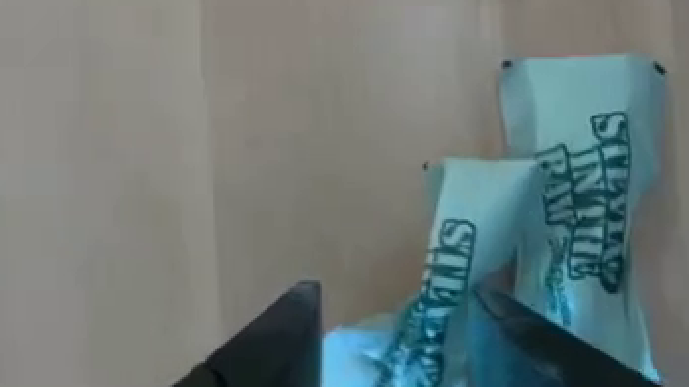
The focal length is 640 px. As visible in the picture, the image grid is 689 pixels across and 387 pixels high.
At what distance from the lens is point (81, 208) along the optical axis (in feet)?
0.412

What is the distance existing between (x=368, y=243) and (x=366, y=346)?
0.019 m

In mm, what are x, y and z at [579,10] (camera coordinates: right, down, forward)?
(46, -35, 124)

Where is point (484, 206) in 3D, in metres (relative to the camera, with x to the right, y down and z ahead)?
(0.025, 0.002, 0.112)

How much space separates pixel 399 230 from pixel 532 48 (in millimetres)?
44

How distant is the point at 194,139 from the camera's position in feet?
0.413

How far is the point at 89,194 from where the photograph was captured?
126 millimetres

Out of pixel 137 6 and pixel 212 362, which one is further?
pixel 137 6

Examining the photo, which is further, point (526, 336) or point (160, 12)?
point (160, 12)

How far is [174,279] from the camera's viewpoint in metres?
0.123

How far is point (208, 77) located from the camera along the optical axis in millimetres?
127

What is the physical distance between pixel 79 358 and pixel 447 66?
0.091 metres

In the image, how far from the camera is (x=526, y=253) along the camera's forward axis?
115 mm

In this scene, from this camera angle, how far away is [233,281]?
0.401 feet

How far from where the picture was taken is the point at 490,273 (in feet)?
0.365

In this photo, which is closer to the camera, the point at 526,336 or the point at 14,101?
the point at 526,336

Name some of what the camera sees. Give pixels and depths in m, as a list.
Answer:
- crumpled packet (439,293): 0.109 m

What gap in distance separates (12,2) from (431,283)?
0.333ft
